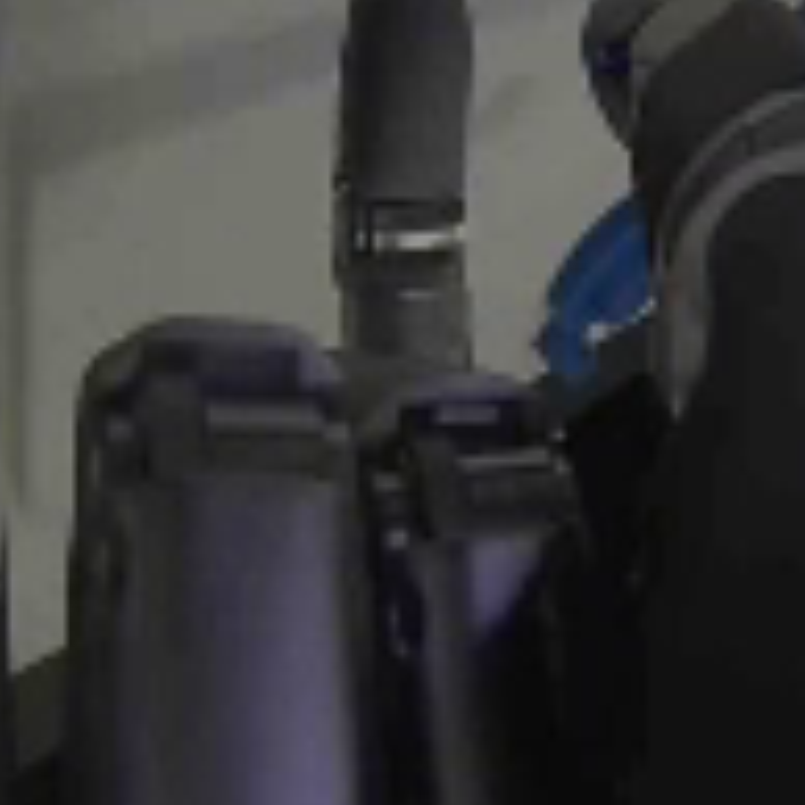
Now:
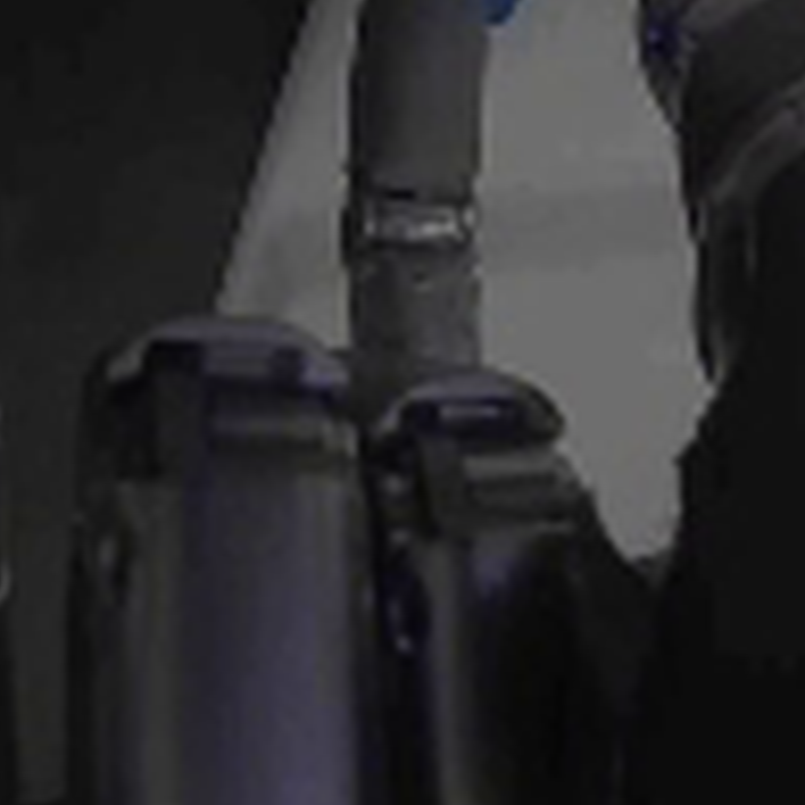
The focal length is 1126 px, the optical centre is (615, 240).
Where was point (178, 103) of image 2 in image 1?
out of view
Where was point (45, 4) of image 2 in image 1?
out of view
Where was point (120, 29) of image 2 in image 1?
out of view
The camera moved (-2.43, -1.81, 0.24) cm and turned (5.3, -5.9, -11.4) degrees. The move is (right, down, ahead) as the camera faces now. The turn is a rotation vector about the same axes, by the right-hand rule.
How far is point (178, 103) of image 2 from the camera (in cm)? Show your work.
Match in image 1: out of view, so can't triangulate
Depth by eye ≈ 16.0 cm
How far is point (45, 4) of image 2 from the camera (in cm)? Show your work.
Match in image 1: out of view, so can't triangulate
Depth by eye ≈ 13.7 cm
